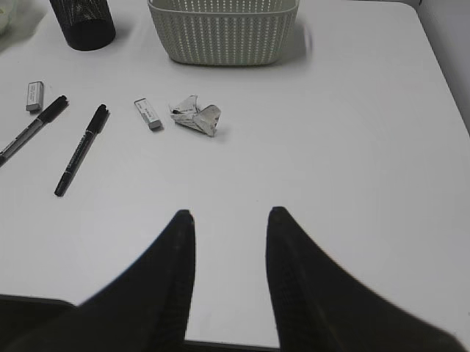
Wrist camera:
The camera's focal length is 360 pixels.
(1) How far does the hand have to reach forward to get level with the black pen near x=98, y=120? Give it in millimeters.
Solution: 343
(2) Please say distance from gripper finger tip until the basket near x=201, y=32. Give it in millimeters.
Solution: 414
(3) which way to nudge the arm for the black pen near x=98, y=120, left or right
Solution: left
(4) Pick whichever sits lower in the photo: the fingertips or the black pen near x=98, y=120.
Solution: the fingertips
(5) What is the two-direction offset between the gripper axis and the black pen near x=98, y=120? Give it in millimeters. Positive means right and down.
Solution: -163, 67
